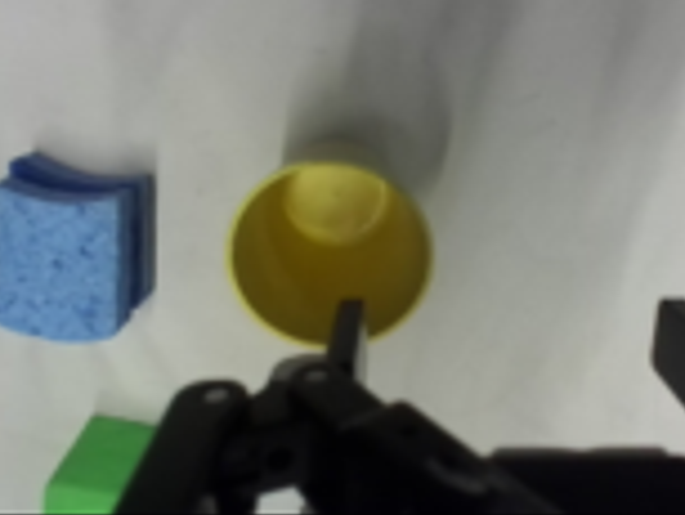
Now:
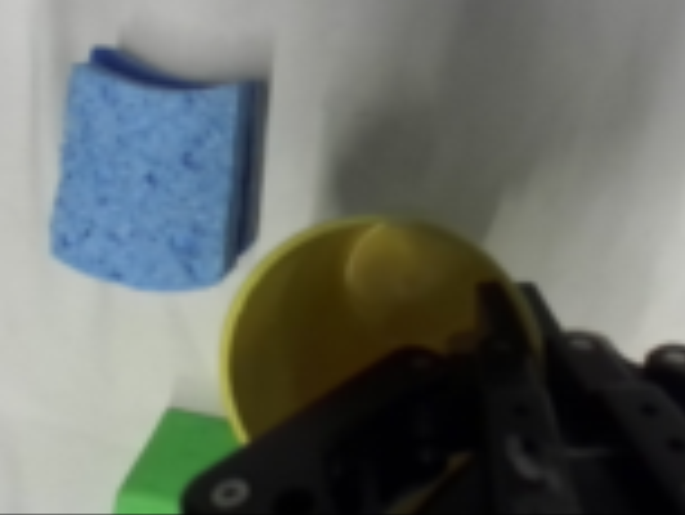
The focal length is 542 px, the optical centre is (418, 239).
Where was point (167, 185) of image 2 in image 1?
[70, 268]
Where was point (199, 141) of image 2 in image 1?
[90, 238]
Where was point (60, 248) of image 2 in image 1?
out of view
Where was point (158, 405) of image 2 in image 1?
[84, 412]
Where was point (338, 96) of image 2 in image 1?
[210, 184]
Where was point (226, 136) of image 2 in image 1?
[111, 234]
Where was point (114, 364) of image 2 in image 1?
[47, 383]
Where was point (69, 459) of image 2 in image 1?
[17, 454]
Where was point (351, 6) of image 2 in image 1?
[215, 119]
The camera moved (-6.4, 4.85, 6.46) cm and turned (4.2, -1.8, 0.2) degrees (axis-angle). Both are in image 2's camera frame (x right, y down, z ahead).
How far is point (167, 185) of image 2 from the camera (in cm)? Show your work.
Match in image 1: (70, 268)
Lens distortion: small
With the camera's turn undone = (70, 268) rotated by (-4.2, 1.8, -0.2) degrees = (92, 308)
Parallax in y = 308 - 185 = 123 px
Pixels from centre = 308 - 239 = 69 px
Depth = (focal length × move down - pixels from centre × move ahead) / parallax = (542 × 4.85 - 69 × 6.46) / 123 = (2628.7 - 445.74) / 123 = 2182.96 / 123 = 17.7 cm
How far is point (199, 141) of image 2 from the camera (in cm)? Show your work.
Match in image 1: (90, 238)
Lens distortion: small
With the camera's turn undone = (90, 238) rotated by (-4.2, 1.8, -0.2) degrees = (112, 279)
Parallax in y = 279 - 141 = 138 px
Pixels from centre = 279 - 239 = 40 px
Depth = (focal length × move down - pixels from centre × move ahead) / parallax = (542 × 4.85 - 40 × 6.46) / 138 = (2628.7 - 258.4) / 138 = 2370.3 / 138 = 17.2 cm
